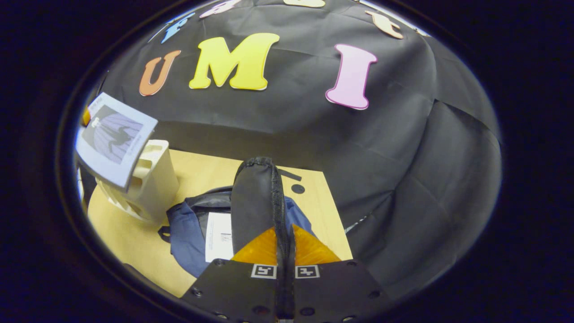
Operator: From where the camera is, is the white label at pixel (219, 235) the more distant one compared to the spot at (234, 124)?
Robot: No
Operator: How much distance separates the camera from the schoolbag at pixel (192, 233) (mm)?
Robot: About 302 millimetres
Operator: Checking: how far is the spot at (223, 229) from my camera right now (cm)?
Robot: About 34.4 centimetres
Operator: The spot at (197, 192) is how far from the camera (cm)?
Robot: About 46.7 centimetres
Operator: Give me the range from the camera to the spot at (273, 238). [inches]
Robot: About 4.4 inches
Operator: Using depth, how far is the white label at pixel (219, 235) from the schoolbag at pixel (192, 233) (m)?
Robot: About 0.077 metres
